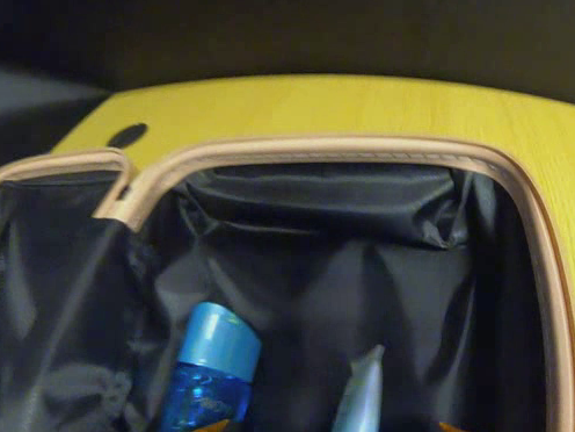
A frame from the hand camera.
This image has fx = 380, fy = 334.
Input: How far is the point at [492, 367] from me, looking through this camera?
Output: 5.9 in, roughly.
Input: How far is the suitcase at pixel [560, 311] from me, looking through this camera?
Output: 4.4 in, roughly.
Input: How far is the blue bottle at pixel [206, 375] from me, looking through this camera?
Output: 6.3 in, roughly.
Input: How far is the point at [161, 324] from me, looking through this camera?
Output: 8.0 in, roughly.
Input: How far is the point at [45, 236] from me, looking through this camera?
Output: 8.7 in, roughly.
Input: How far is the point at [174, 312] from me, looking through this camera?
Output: 8.2 in, roughly.
